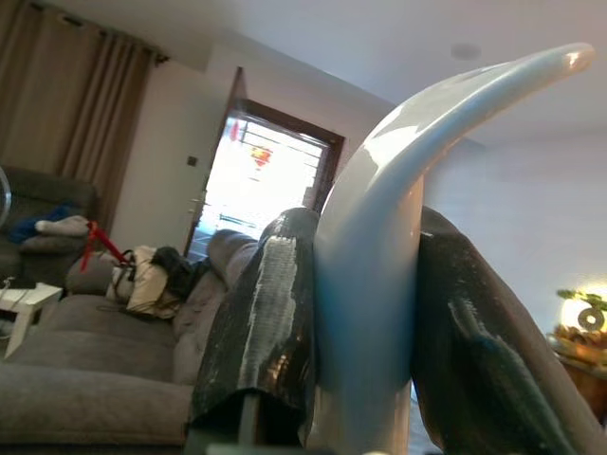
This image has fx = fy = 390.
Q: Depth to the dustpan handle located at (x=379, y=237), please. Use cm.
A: 6.6 centimeters.
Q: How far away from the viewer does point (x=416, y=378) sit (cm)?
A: 7.2 centimeters.
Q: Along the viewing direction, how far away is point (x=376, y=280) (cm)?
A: 6.7 centimeters.
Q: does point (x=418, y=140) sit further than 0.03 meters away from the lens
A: Yep.
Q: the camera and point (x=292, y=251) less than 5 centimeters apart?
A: Nope.
